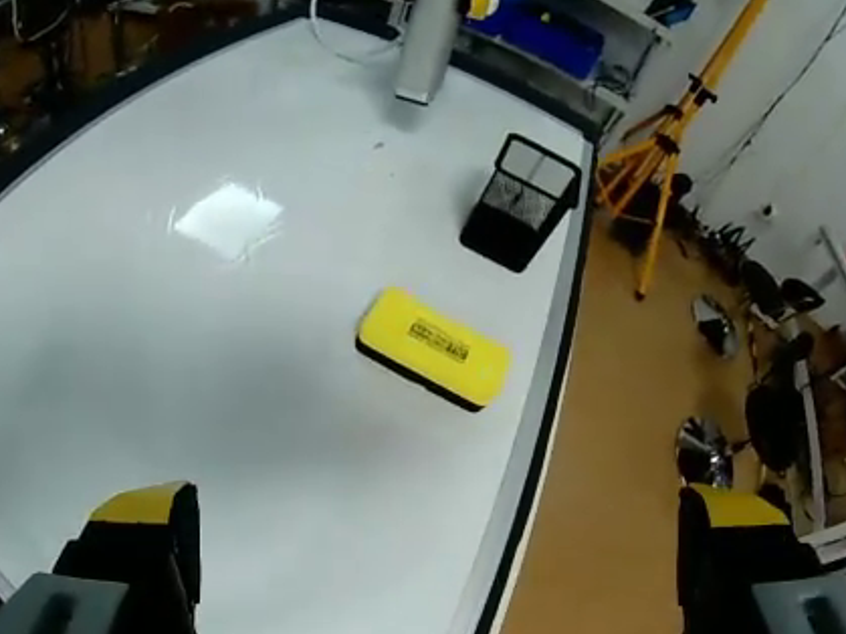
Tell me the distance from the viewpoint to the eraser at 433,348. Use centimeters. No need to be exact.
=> I'd estimate 31 cm.
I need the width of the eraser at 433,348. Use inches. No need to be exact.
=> 2 in wide.
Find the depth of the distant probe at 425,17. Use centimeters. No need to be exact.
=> 34 cm.
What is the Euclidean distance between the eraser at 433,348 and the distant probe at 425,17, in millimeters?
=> Around 308 mm, point to point.
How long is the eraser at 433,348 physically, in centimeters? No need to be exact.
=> Somewhere around 11 cm.
